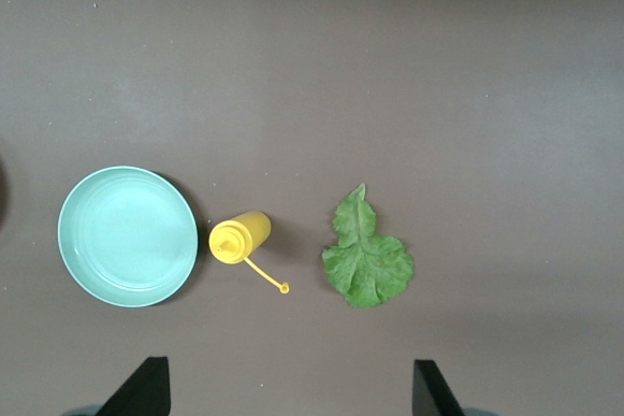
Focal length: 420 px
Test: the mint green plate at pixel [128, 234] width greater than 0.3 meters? No.
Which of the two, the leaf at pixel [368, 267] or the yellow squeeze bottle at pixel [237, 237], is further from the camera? leaf
